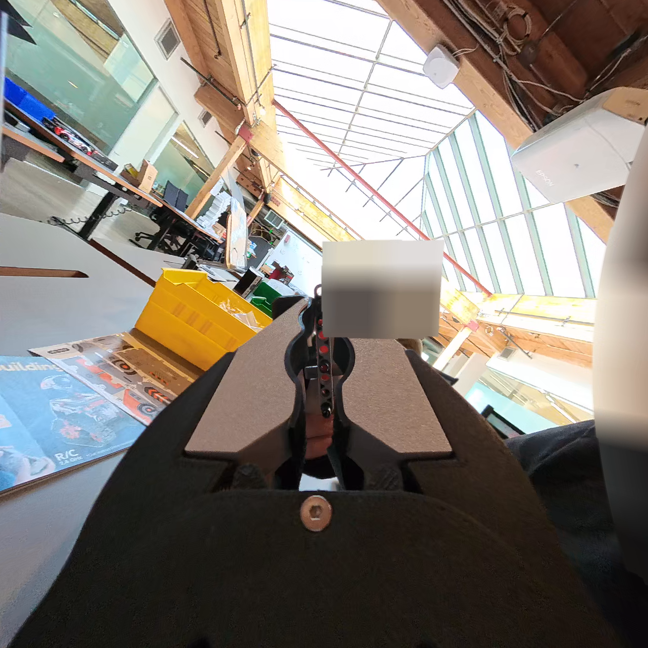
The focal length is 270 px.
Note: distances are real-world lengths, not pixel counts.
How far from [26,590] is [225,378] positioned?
168 millimetres

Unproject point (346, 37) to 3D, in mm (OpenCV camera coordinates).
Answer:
(368, -4771, 4524)

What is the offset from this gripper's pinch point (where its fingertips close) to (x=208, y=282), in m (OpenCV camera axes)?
(-0.249, -0.076, 0.437)

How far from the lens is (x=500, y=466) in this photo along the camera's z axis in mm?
61

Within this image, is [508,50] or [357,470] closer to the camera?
[357,470]

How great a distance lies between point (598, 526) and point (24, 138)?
7.865 feet

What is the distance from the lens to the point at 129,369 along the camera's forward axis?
0.318 m

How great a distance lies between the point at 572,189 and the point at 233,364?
8.936ft

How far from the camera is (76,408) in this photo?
0.231m

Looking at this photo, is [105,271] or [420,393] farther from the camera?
[105,271]

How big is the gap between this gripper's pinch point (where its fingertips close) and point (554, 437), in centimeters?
38.6

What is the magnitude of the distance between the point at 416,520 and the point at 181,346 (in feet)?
1.455

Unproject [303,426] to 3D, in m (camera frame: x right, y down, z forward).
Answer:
(-0.006, 0.031, 0.082)

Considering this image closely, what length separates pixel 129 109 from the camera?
188.17 inches

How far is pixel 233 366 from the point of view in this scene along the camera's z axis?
0.090 metres

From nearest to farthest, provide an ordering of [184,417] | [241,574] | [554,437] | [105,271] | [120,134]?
1. [241,574]
2. [184,417]
3. [554,437]
4. [105,271]
5. [120,134]

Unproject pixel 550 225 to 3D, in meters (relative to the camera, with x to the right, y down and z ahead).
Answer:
(4.168, -1.800, 4.992)

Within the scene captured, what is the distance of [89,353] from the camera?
0.983ft

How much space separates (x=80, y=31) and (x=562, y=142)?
5.684 m

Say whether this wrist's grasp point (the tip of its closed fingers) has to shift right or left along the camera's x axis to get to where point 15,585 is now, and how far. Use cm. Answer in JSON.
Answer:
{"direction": "left", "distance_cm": 14.9}

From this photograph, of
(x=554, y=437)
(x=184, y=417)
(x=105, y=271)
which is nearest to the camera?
(x=184, y=417)

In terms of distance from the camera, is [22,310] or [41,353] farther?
[22,310]

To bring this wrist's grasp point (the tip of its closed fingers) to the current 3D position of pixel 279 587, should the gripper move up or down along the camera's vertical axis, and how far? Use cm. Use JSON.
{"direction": "down", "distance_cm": 5.5}

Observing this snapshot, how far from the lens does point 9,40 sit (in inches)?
118.99

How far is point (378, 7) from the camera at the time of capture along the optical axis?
403.7 cm

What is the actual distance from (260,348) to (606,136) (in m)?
2.370

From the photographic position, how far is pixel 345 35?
176.73 inches
